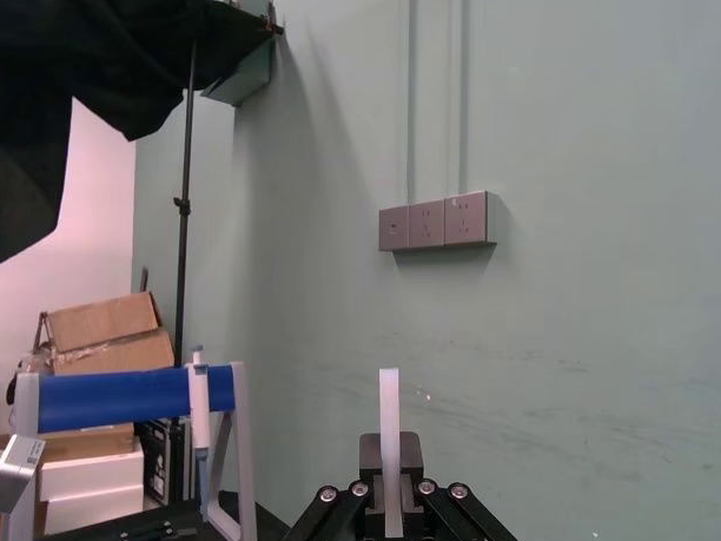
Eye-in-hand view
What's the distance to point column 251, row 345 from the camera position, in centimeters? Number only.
144.1

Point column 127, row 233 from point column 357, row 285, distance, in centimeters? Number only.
191.6

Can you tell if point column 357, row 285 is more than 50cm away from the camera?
Yes.

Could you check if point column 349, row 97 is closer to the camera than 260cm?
Yes.

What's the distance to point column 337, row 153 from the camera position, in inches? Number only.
45.2

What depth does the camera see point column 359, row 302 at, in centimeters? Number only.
106.0

